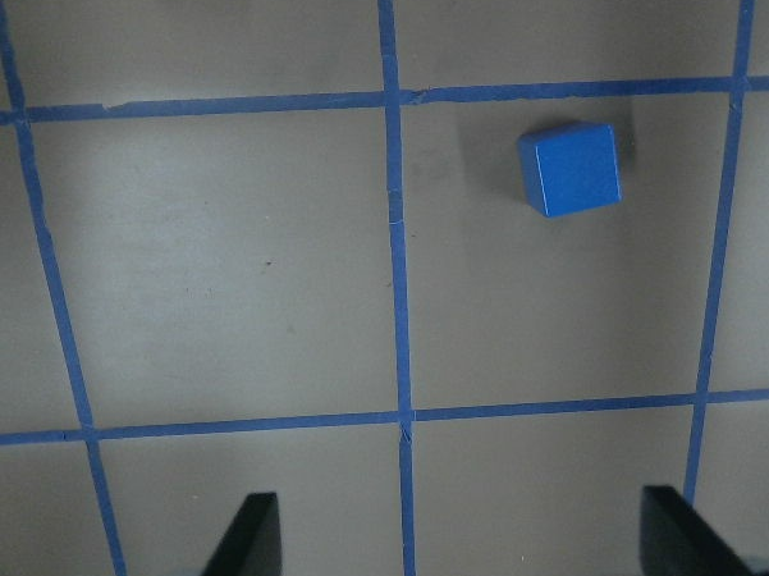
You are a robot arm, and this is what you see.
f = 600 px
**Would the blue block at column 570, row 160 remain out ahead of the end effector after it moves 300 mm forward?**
no

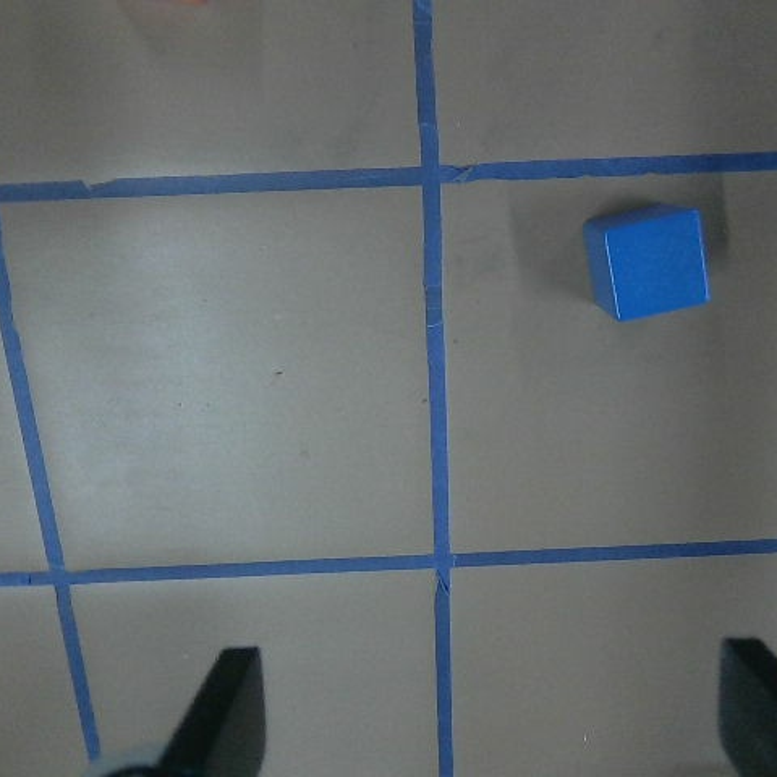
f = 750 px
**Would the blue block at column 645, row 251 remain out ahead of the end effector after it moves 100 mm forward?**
yes

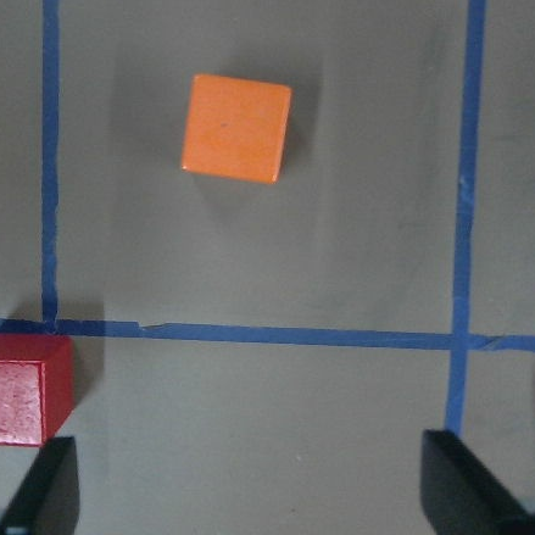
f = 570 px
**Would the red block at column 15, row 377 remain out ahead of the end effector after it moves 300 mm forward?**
no

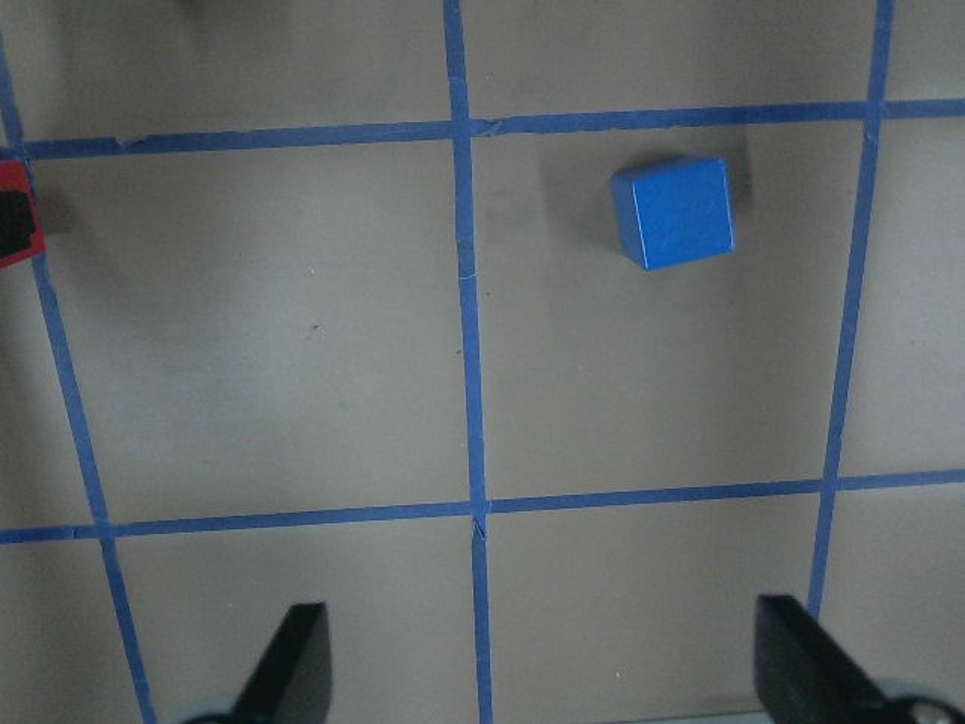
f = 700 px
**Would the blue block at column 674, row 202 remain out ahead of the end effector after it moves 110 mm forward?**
yes

